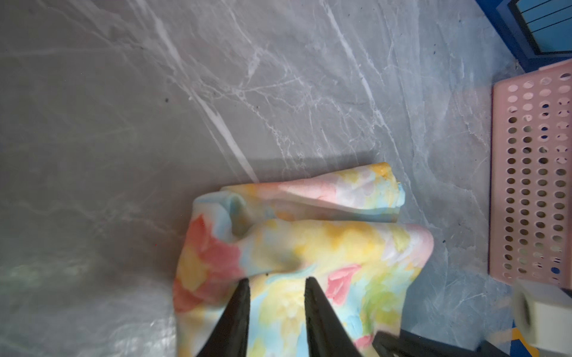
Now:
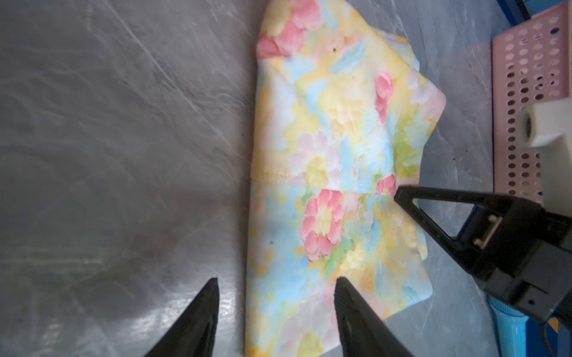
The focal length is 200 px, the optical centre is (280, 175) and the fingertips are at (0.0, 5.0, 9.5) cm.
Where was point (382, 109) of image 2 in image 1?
[342, 287]
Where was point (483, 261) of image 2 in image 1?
out of view
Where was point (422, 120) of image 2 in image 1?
[404, 269]
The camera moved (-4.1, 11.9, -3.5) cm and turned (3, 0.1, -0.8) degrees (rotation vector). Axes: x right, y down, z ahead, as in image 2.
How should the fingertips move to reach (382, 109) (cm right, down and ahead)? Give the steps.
Same point in image 1: (342, 287)
Lens distortion: small
Without the rotation = (342, 287) rotated by (-3, -0.1, 0.8) degrees = (342, 302)
Disparity in y = 302 - 109 = 193 px
Pixels from centre = 302 - 175 = 127 px
Depth = (focal length * move down - pixels from centre * move ahead) / disparity = (200 * 11.9 - 127 * (-3.5)) / 193 = (2380 - (-444.5)) / 193 = 2824.5 / 193 = 14.6 cm
Right of the camera: about 7.5 cm
Down from the camera: about -4.5 cm
From the fingertips = (right, down, depth) - fingertips = (7.5, -4.5, 14.6) - (0.0, 5.0, 9.5) = (7.5, -9.5, 5.1) cm
Would closing now pinch that exact spot? no
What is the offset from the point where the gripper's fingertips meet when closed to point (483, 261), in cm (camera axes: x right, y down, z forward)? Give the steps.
Same point in image 1: out of view, so can't triangulate
Estimated depth: about 15.7 cm
Right of the camera: about 16.0 cm
Down from the camera: about 6.3 cm
From the fingertips = (right, down, depth) - fingertips = (16.0, 6.3, 15.7) - (0.0, 5.0, 9.5) = (16.0, 1.3, 6.2) cm
Would closing now pinch that exact spot? no
